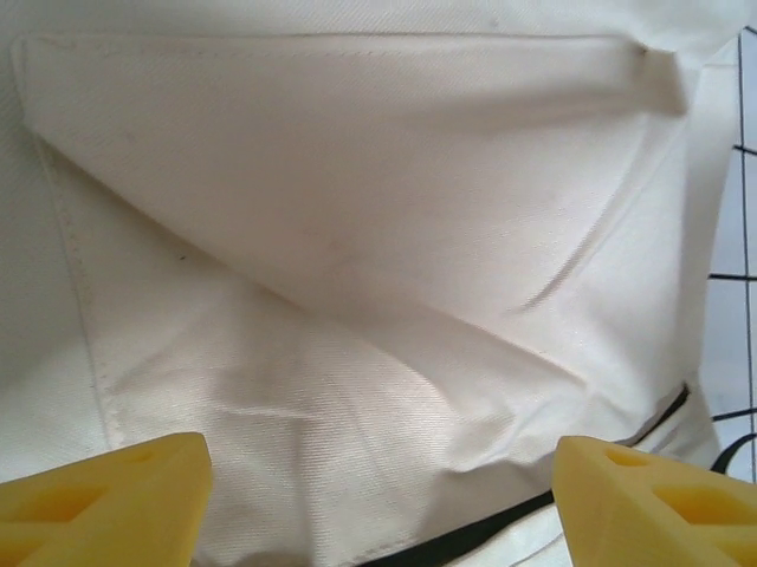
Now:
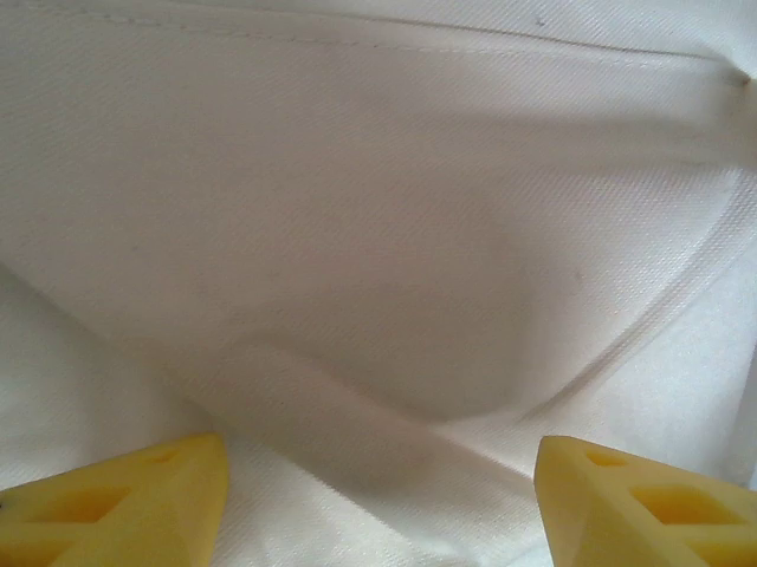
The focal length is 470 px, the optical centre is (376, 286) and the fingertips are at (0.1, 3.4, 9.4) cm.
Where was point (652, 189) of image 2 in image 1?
[589, 132]
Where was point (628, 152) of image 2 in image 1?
[569, 108]
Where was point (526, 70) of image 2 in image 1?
[484, 59]
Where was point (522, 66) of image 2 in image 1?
[479, 57]
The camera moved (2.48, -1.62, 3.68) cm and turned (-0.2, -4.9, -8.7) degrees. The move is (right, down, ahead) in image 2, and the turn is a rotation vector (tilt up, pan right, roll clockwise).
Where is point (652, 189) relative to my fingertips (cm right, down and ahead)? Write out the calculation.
Match in image 1: (589, 132)
Lens distortion: small
With the camera's turn undone = (589, 132) rotated by (0.2, 4.9, 8.7) degrees = (662, 162)
Disparity in y = 162 - 189 = -27 px
Pixels from centre = 162 - 286 = -124 px
Depth = (focal length * move down - pixels from centre * move ahead) / disparity = (470 * (-1.62) - (-124) * 3.68) / (-27) = (-761.4 - (-456.32)) / (-27) = -305.08 / (-27) = 11.3 cm
Right of the camera = (x - centre x) * depth / focal length = (652 - 376) * 11.3 / 470 = 6.6 cm
Down from the camera = (y - centre y) * depth / focal length = (189 - 286) * 11.3 / 470 = -2.3 cm
Offset = (right, down, depth) - fingertips = (6.6, -2.3, 11.3) - (0.1, 3.4, 9.4) = (6.5, -5.7, 1.9) cm
Between the fingers? no
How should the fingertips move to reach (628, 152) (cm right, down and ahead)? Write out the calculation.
Match in image 1: (569, 108)
Lens distortion: small
With the camera's turn undone = (569, 108) rotated by (0.2, 4.9, 8.7) degrees = (644, 134)
Disparity in y = 134 - 152 = -18 px
Pixels from centre = 134 - 286 = -152 px
Depth = (focal length * move down - pixels from centre * move ahead) / disparity = (470 * (-1.62) - (-152) * 3.68) / (-18) = (-761.4 - (-559.36)) / (-18) = -202.04 / (-18) = 11.2 cm
Right of the camera = (x - centre x) * depth / focal length = (628 - 376) * 11.2 / 470 = 6.0 cm
Down from the camera = (y - centre y) * depth / focal length = (152 - 286) * 11.2 / 470 = -3.2 cm
Offset = (right, down, depth) - fingertips = (6.0, -3.2, 11.2) - (0.1, 3.4, 9.4) = (5.9, -6.6, 1.8) cm
Between the fingers? no
